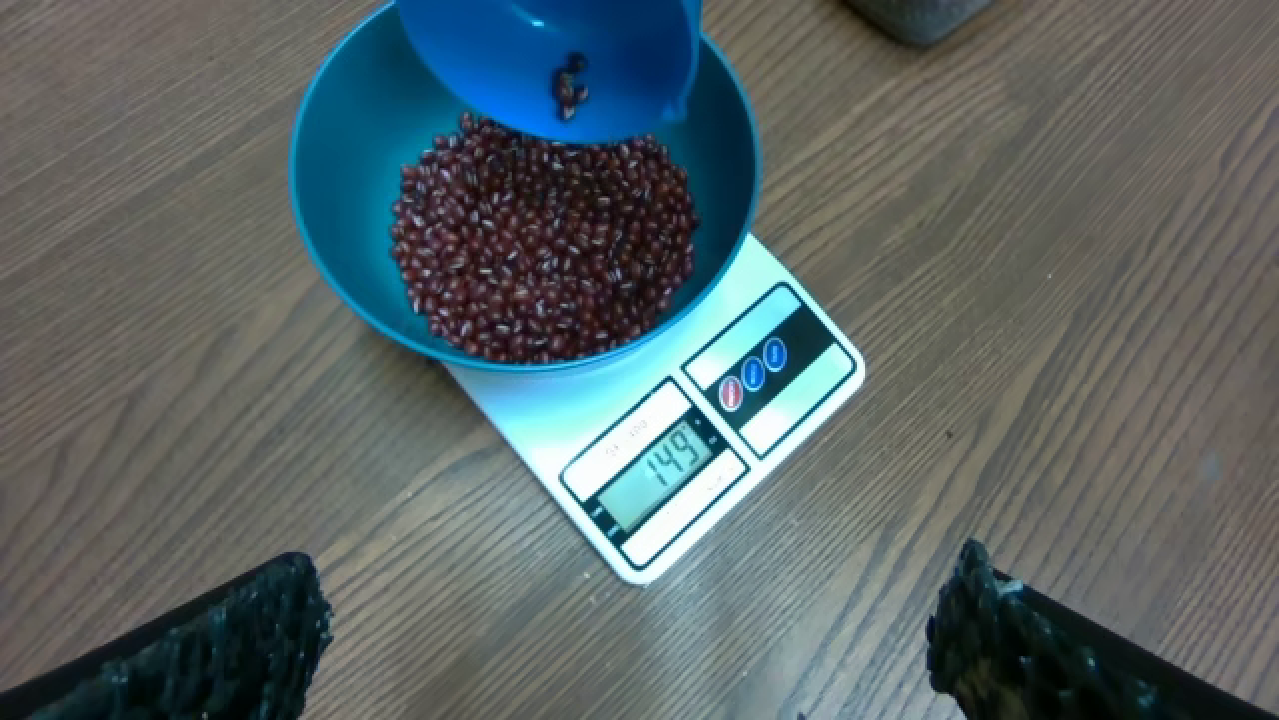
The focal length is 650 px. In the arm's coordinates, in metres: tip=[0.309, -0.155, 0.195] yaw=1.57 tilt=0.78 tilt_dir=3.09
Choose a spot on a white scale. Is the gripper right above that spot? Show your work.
White scale: pixel (650, 433)
Spot straight below the gripper: (616, 582)
Gap right in the picture: about 0.014 m
Gap up in the picture: about 0.063 m
Picture right, in the arm's axes = (cos(yaw), sin(yaw)) = (cos(1.57), sin(1.57)) = (0.001, 1.000)
Picture up, in the arm's axes = (-sin(yaw), cos(yaw)) = (-1.000, 0.001)
Move = gap right * picture right + gap up * picture up = 0.014 * (0.001, 1.000) + 0.063 * (-1.000, 0.001) = (-0.063, 0.014) m
New position = tip + move = (0.309, -0.155) + (-0.063, 0.014) = (0.246, -0.141) m
Distance to move = sqrt((-0.063)^2 + 0.014^2) = 0.065 m
Lined up (within 0.02 m)? 0.065 >= 0.02, so no
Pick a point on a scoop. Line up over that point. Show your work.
Scoop: pixel (494, 47)
Spot straight below the gripper: (616, 582)
Gap right in the picture: about -0.045 m
Gap up in the picture: about 0.167 m
Picture right, in the arm's axes = (cos(yaw), sin(yaw)) = (cos(1.57), sin(1.57)) = (0.001, 1.000)
Picture up, in the arm's axes = (-sin(yaw), cos(yaw)) = (-1.000, 0.001)
Move = gap right * picture right + gap up * picture up = -0.045 * (0.001, 1.000) + 0.167 * (-1.000, 0.001) = (-0.167, -0.045) m
New position = tip + move = (0.309, -0.155) + (-0.167, -0.045) = (0.142, -0.200) m
Distance to move = sqrt((-0.167)^2 + (-0.045)^2) = 0.173 m
Lined up before moving (within 0.02 m)? 0.173 >= 0.02, so no
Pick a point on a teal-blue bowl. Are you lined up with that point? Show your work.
Teal-blue bowl: pixel (380, 107)
Spot straight below the gripper: (616, 582)
Gap right in the picture: about -0.101 m
Gap up in the picture: about 0.184 m
Picture right, in the arm's axes = (cos(yaw), sin(yaw)) = (cos(1.57), sin(1.57)) = (0.001, 1.000)
Picture up, in the arm's axes = (-sin(yaw), cos(yaw)) = (-1.000, 0.001)
Move = gap right * picture right + gap up * picture up = -0.101 * (0.001, 1.000) + 0.184 * (-1.000, 0.001) = (-0.184, -0.101) m
New position = tip + move = (0.309, -0.155) + (-0.184, -0.101) = (0.125, -0.256) m
Distance to move = sqrt((-0.184)^2 + (-0.101)^2) = 0.210 m
Lined up (within 0.02 m)? 0.210 >= 0.02, so no
